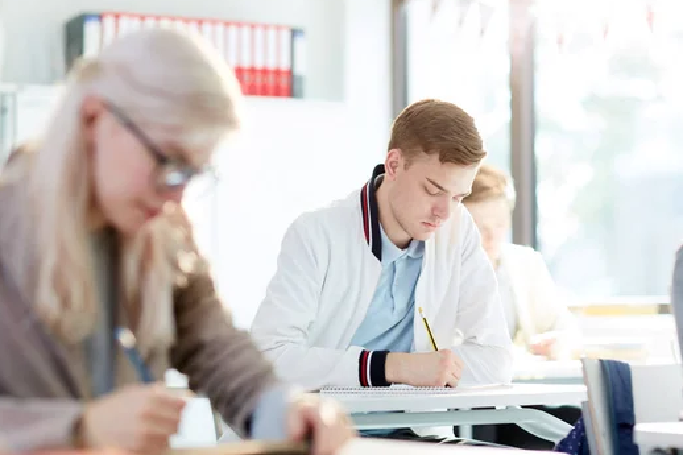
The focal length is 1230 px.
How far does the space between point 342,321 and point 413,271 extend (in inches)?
8.9

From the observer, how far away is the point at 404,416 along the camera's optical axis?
2603 millimetres

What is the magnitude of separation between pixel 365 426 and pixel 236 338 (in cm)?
89

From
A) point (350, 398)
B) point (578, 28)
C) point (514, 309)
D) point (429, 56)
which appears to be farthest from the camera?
point (429, 56)

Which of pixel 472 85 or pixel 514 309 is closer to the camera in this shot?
pixel 514 309

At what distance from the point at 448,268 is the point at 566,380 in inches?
42.4

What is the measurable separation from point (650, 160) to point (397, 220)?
14.9 feet

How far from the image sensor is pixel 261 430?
5.29 ft

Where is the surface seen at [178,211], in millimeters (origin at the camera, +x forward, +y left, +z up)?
(1664, 221, 21)

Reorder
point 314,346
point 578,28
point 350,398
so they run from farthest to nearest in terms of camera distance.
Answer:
point 578,28, point 314,346, point 350,398

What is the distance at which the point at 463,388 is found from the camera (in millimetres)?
2778

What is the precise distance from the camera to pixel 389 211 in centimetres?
301

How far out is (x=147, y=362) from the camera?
1.61m

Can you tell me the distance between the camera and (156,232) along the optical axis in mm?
1582

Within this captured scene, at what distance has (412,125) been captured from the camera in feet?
9.62

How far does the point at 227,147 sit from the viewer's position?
4.95 feet

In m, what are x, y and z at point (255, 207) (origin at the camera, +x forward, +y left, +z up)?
(5.69, 0.40, 0.09)

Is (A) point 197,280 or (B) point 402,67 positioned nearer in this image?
(A) point 197,280

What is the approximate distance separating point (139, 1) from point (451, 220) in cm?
302

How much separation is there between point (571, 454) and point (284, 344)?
27.5 inches

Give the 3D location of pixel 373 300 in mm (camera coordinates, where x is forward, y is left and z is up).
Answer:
(3000, -79, -177)

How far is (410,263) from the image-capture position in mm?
3041

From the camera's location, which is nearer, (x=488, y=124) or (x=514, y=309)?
(x=514, y=309)
